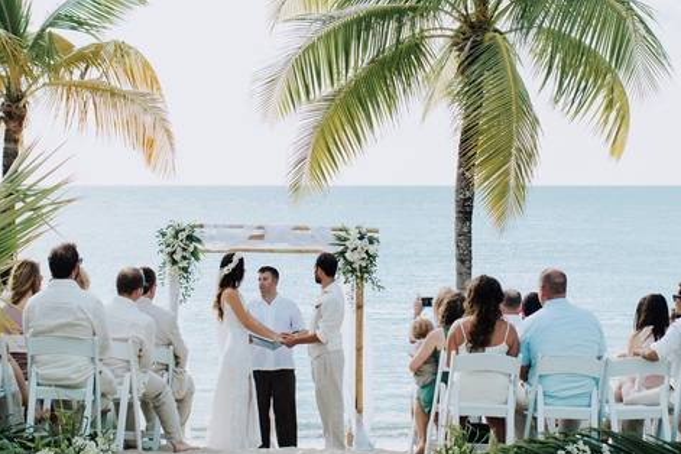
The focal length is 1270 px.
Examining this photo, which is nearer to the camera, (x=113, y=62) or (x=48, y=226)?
(x=48, y=226)

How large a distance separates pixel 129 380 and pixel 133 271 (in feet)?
2.96

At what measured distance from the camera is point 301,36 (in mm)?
13697

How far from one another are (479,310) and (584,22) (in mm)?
5153

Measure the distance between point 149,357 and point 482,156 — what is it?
4.66 meters

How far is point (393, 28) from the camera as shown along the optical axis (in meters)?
13.9

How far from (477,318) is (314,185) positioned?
16.4ft

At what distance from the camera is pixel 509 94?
507 inches

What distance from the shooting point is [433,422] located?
32.5 ft

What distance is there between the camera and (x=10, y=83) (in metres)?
15.0

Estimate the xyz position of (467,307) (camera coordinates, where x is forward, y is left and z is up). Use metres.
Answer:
(9.42, -0.94, -0.59)

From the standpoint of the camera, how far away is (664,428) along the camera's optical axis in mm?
9628

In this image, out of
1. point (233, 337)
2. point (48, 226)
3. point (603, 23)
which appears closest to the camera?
point (48, 226)

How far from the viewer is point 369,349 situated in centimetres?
3513

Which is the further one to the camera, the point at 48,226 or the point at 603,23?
the point at 603,23

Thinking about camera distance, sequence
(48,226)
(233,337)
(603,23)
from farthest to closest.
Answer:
(603,23) > (233,337) > (48,226)

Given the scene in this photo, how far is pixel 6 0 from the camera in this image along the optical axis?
1560 cm

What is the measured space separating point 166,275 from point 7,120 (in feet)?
12.9

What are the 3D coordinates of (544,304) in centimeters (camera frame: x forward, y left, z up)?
(956, -153, -58)

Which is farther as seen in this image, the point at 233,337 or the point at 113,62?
the point at 113,62

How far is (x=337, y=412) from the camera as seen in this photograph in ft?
39.0

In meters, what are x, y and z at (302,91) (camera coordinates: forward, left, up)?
(13.76, 0.41, 1.47)

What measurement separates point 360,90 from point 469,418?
17.4 feet
